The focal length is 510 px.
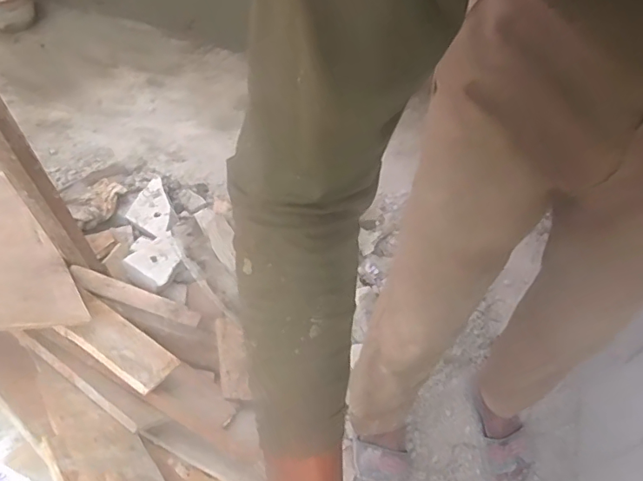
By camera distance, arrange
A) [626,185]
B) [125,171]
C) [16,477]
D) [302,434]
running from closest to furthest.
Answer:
[302,434]
[16,477]
[626,185]
[125,171]

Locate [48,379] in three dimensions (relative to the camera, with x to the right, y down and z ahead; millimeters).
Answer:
(-507, 259, 899)

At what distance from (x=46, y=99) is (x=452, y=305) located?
1.774 m

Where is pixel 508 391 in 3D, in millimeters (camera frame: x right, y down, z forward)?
(355, 289, 955)

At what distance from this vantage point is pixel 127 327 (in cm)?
103.3

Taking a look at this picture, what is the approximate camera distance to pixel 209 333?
1220 millimetres

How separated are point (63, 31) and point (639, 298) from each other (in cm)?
228.6

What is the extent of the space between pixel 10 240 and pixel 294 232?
101.5cm

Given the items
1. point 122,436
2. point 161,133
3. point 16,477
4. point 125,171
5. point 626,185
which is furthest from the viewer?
point 161,133

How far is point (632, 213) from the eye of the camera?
601mm

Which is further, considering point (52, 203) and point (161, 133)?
point (161, 133)

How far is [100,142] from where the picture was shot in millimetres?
1726

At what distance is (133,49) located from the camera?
2.099m

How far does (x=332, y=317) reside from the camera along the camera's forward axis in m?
0.327

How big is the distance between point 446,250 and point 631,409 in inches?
24.15

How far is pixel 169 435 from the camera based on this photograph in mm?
980

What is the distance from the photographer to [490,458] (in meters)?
1.120

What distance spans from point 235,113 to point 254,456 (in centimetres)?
121.9

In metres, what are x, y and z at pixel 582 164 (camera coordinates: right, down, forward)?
(0.267, -0.076, 0.539)

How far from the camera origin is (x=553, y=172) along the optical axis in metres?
0.551

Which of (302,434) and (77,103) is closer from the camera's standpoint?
(302,434)

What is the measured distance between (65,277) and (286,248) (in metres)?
0.872

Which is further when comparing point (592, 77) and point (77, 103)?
point (77, 103)
